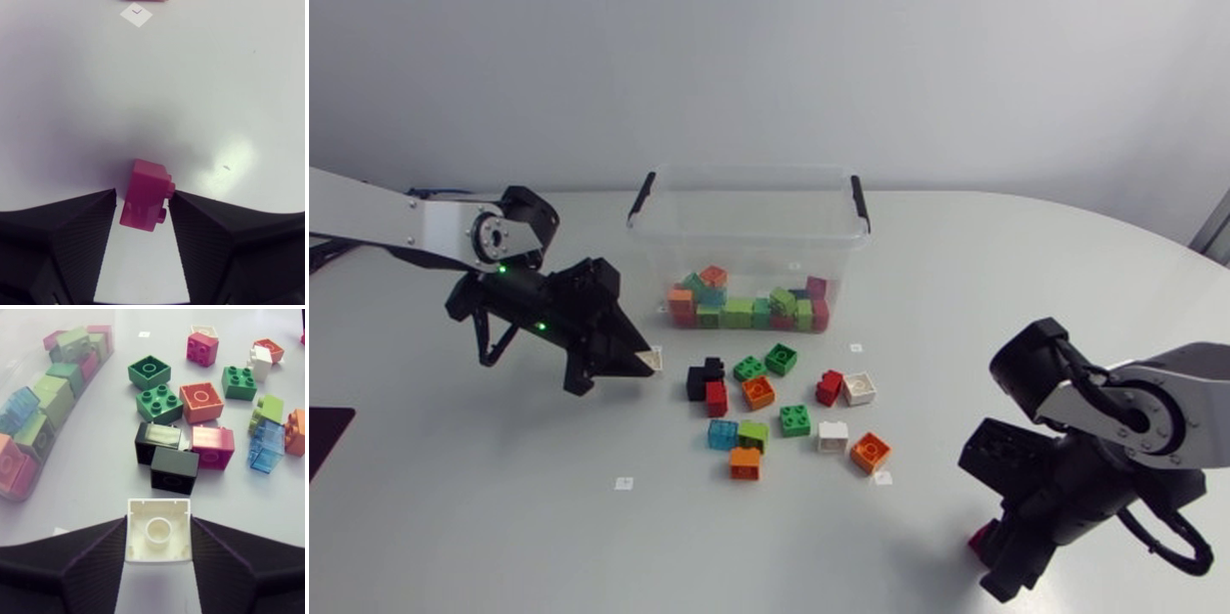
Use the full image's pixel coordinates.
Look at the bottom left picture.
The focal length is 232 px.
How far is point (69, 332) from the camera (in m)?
0.16
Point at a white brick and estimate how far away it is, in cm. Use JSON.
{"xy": [158, 529], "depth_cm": 11.4}
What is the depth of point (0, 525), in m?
0.16
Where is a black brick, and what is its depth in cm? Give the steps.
Location: (175, 469)
Edge pixels: (150, 465), (195, 474)
Size in pixels = sqrt((195 - 150)^2 + (474 - 465)^2) = 46 px
Real size: about 3.0 cm
Distance from the camera = focal length * real size / size in pixels = 232 * 3.0 / 46 = 15.1 cm
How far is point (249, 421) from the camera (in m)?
0.21
